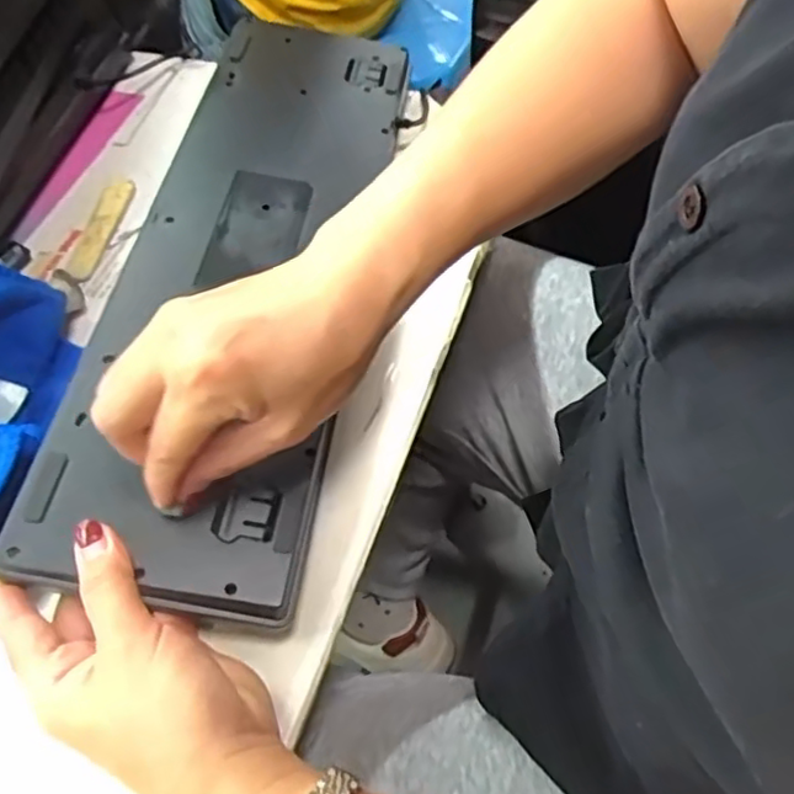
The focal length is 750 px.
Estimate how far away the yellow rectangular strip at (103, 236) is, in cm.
52.0
